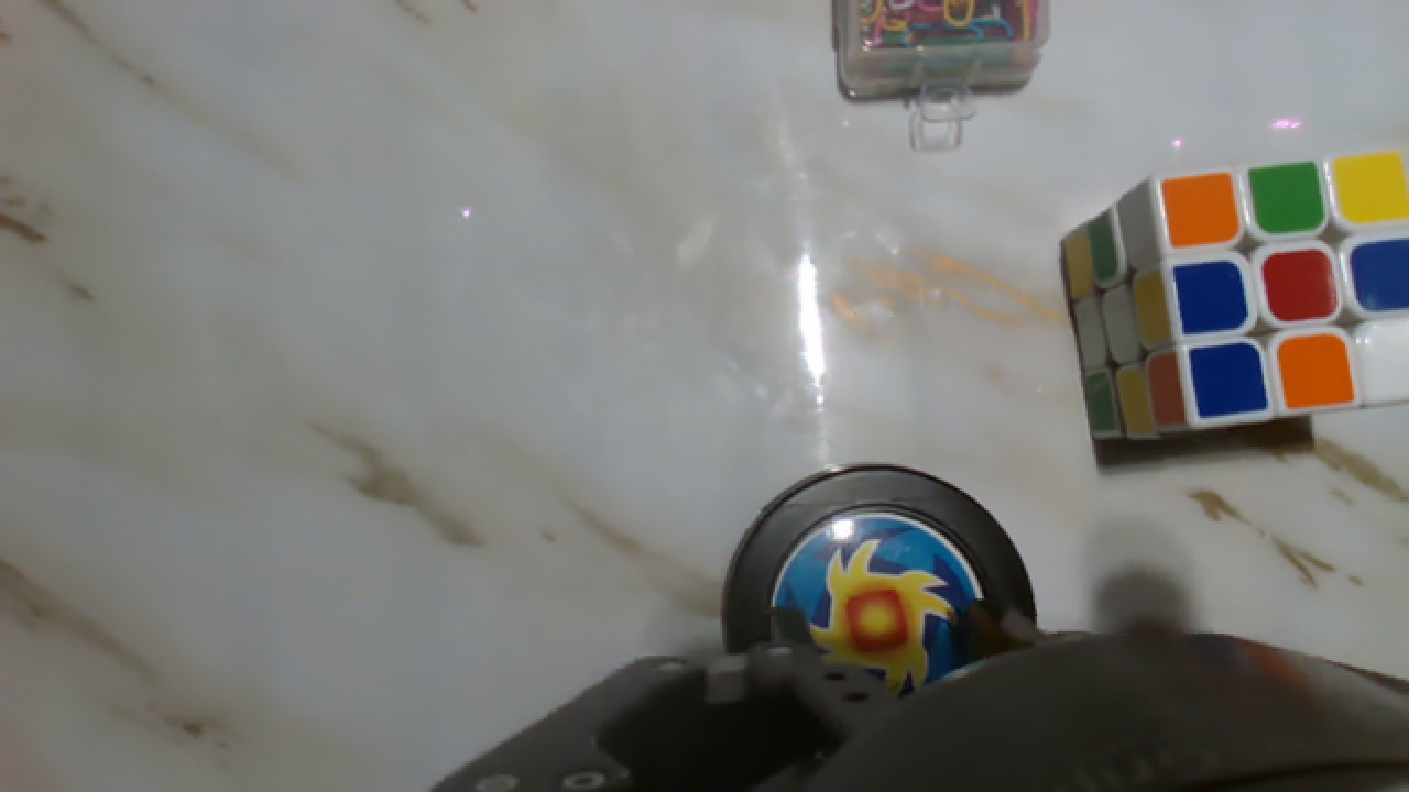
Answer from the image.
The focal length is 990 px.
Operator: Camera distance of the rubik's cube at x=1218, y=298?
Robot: I'd estimate 8.2 in.
